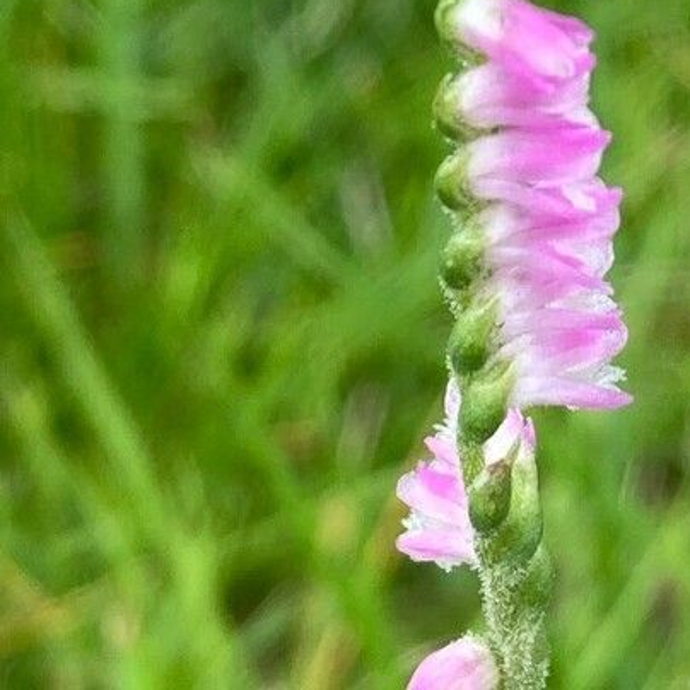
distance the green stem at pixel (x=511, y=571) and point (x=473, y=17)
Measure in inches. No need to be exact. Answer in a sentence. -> The green stem at pixel (x=511, y=571) and point (x=473, y=17) sit about 1 in from each other.
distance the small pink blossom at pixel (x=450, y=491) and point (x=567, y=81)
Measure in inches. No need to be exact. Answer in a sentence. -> The small pink blossom at pixel (x=450, y=491) and point (x=567, y=81) sit about 1 in from each other.
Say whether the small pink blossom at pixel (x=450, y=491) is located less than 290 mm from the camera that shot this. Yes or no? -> Yes.
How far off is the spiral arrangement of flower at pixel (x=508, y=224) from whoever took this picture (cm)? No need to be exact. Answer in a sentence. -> Measured from the camera, the spiral arrangement of flower at pixel (x=508, y=224) is 14 cm away.
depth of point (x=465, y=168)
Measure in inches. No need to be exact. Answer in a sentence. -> Point (x=465, y=168) lies at roughly 5 in from the camera.
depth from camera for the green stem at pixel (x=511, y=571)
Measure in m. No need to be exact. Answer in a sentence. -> From the viewpoint of this photo, the green stem at pixel (x=511, y=571) is 0.14 m away.
